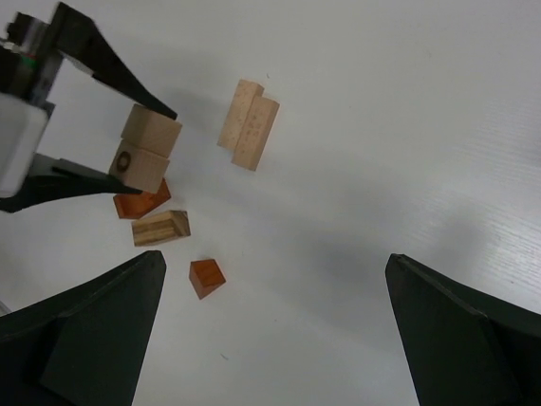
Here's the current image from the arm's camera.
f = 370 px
What's the z-distance of the point at (299, 281) from the camera? No need to be exact.
=> approx. 37 cm
What's the z-distance of the point at (11, 339) from the camera? No need to be exact.
=> approx. 7 cm
What's the z-distance of the point at (257, 194) from the camera? No need to be exact.
=> approx. 39 cm
What's the z-distance of the point at (231, 175) from the camera? No need to be exact.
=> approx. 41 cm
What's the z-distance of the point at (399, 81) from the camera? No need to be exact.
=> approx. 34 cm
What's the z-distance of the point at (71, 369) from the camera? No need to be exact.
=> approx. 8 cm
Say the depth of the point at (144, 157). No need to be exact.
=> approx. 29 cm
